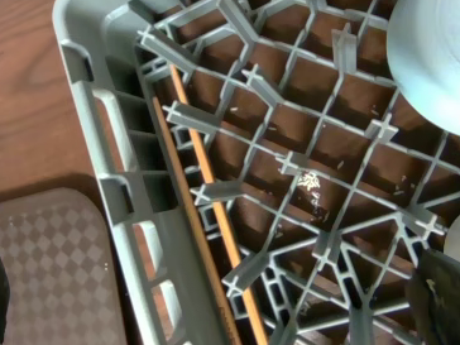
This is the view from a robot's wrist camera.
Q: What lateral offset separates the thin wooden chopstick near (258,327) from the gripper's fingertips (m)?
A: Right: 0.039 meters.
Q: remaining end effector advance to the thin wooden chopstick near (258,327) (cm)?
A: 13.5 centimeters.
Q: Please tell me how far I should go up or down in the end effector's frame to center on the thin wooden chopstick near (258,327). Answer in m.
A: Down: 0.170 meters.
